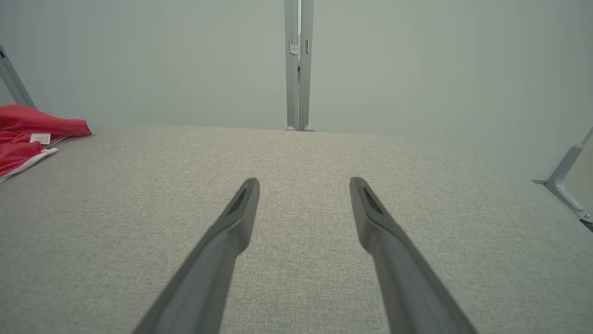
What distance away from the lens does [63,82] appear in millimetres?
759

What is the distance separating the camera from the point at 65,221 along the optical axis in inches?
9.58

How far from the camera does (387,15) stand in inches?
23.89

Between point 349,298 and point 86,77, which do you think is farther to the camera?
point 86,77

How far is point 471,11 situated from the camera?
23.03 inches

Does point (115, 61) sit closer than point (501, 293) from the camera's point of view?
No

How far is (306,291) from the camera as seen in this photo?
0.191 meters

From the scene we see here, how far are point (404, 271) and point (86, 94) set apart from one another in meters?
1.093

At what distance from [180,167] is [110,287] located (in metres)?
0.173

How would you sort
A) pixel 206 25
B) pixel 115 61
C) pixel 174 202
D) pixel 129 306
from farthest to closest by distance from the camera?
pixel 115 61
pixel 206 25
pixel 174 202
pixel 129 306

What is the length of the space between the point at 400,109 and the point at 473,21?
0.955ft

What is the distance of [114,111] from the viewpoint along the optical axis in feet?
2.654

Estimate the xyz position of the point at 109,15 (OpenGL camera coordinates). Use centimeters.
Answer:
(-55.1, 44.9, -64.1)

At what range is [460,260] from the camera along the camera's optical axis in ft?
0.712

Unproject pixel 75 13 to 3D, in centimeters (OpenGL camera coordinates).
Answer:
(-66.3, 46.1, -64.1)

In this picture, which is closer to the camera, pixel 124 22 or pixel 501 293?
pixel 501 293

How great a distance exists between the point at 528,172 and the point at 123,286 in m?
1.214

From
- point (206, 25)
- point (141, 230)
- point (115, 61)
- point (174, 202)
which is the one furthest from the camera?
point (115, 61)

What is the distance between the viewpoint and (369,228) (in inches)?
3.29

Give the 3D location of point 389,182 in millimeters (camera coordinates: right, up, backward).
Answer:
(129, -22, -314)

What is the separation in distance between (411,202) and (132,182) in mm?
364

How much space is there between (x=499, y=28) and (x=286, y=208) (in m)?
0.790

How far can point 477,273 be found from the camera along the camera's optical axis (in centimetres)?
20.7
